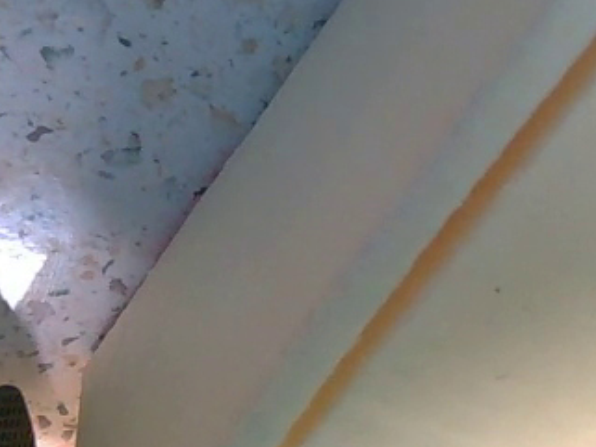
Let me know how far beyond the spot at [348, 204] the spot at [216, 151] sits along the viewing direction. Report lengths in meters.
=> 0.031 meters.
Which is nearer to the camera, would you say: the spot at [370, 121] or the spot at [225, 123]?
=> The spot at [370, 121].
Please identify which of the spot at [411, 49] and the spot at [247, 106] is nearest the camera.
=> The spot at [411, 49].
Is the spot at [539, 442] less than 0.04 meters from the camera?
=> No.
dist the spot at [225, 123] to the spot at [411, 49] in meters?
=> 0.033 meters.
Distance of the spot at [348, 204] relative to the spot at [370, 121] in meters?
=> 0.009 meters.
